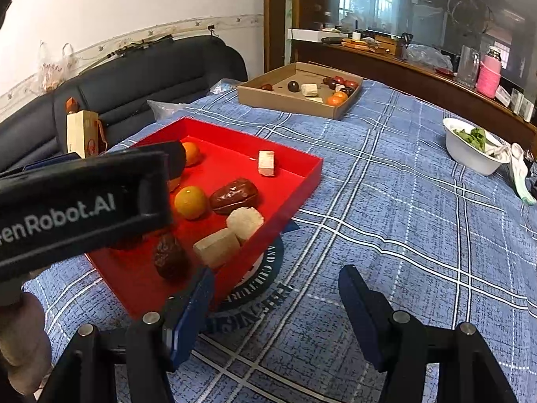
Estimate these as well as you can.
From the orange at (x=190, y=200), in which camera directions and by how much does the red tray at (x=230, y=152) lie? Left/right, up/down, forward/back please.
right: 1.7 cm, up: 6.7 cm and forward: 10.3 cm
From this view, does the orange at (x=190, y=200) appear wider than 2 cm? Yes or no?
yes
